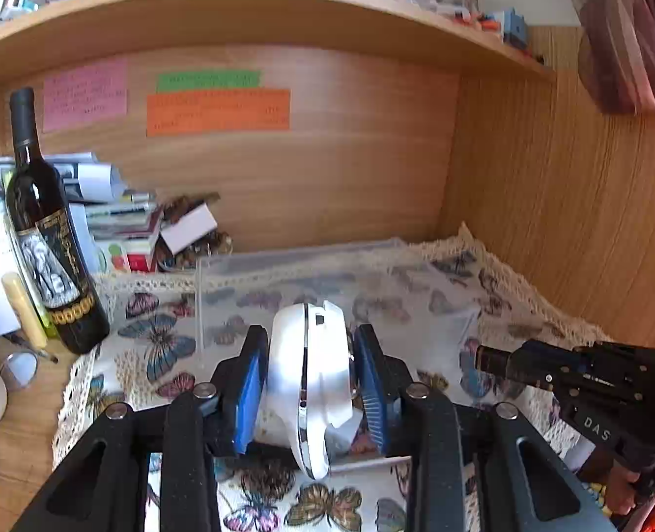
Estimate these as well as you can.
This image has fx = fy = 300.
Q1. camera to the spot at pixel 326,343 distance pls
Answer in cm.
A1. 10.5 cm

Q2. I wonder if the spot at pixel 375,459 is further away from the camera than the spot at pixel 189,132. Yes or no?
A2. no

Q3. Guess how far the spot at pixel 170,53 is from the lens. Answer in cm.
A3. 28.7 cm

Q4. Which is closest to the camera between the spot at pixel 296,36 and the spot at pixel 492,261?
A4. the spot at pixel 296,36

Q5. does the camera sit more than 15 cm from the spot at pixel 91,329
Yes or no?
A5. yes

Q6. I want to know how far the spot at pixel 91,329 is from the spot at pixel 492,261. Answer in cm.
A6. 57.4 cm

